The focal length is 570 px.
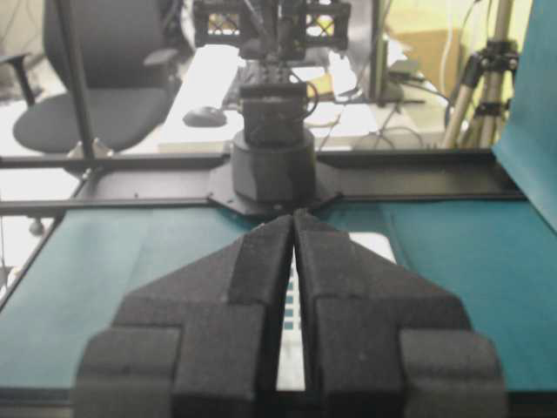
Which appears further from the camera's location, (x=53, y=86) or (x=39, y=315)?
(x=53, y=86)

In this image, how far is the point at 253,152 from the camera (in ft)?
2.43

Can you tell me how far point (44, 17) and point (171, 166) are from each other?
49.73 inches

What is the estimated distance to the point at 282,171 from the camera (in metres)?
0.74

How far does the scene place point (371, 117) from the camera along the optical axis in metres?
1.16

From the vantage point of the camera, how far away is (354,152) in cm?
90.0

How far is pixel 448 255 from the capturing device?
2.215 ft

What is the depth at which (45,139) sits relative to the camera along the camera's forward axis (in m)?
1.62

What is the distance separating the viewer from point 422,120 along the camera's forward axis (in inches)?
44.79

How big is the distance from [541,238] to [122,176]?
0.60 m

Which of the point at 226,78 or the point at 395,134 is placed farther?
the point at 226,78

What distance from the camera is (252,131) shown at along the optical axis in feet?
2.46

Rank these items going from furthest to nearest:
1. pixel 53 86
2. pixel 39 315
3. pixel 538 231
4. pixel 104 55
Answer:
pixel 53 86 > pixel 104 55 > pixel 538 231 > pixel 39 315

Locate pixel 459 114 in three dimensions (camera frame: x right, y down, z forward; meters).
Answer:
(0.330, -0.189, 1.008)

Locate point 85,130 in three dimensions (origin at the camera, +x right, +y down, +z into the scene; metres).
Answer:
(-0.298, -0.141, 0.886)

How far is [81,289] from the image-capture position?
2.071 ft

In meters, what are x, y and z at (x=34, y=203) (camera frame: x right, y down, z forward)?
(-0.338, -0.024, 0.791)

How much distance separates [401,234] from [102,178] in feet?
1.52

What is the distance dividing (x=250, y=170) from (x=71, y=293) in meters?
0.27

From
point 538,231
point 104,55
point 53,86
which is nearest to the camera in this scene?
point 538,231

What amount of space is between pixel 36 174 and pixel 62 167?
78 mm

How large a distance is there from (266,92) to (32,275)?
36.7 centimetres

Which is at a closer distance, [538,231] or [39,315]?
[39,315]
